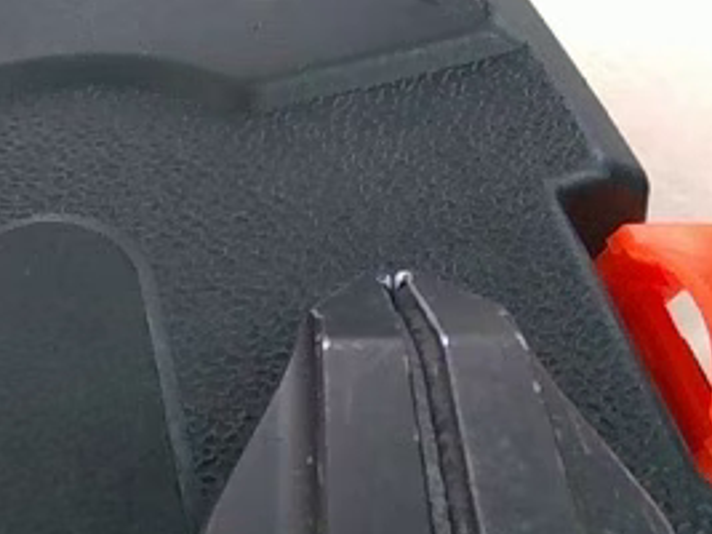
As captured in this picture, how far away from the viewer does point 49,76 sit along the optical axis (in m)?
0.13

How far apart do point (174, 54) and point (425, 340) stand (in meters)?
0.07

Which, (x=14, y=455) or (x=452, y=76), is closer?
(x=14, y=455)

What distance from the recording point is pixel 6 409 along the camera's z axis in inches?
3.98

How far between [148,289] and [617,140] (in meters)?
0.06

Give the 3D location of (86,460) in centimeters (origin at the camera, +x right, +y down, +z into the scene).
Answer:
(-2.5, 1.8, 9.7)

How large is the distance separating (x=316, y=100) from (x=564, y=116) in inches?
1.17

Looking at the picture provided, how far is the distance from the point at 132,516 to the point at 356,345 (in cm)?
3.2

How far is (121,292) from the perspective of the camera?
4.33 inches

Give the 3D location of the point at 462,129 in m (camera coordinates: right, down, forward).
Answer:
(0.012, -0.016, 0.125)

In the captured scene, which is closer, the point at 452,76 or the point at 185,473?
the point at 185,473

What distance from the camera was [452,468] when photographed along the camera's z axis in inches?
2.59

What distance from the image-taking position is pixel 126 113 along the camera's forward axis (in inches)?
4.99

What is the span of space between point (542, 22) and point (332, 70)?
0.03 meters

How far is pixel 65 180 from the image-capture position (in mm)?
120

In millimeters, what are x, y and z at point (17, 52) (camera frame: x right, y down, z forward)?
(-43, -27, 130)

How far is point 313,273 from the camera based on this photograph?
0.11m

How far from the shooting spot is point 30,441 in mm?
99

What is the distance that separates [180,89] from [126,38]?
1.0 cm

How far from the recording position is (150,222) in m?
0.12
